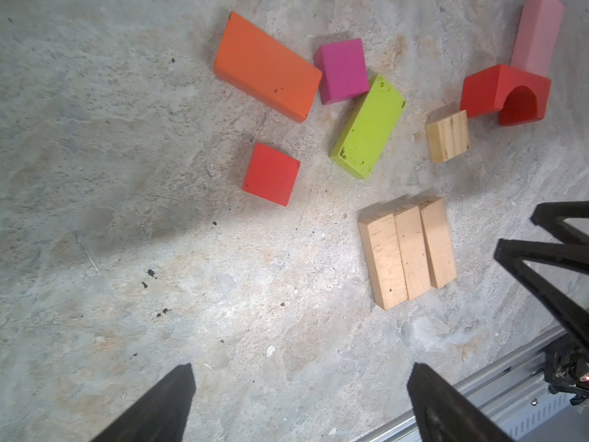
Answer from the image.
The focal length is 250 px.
Query: Relative to the gripper, which way, left or right in the camera view, is the lime-green brick at <371, 123>'s sideways misalignment?
Options: right | left
Result: right
Query: Which way should the camera turn, right or left, for the short tan block at <448, 132> to still be visible after whatever is at the centre of the current view has left the frame?
Options: left | right
Result: right
Query: Would choosing the short tan block at <448, 132> be an error if the request was for whichever of the short tan block at <448, 132> and the orange brick at <254, 63> is further right in the image?
Options: yes | no
Result: no
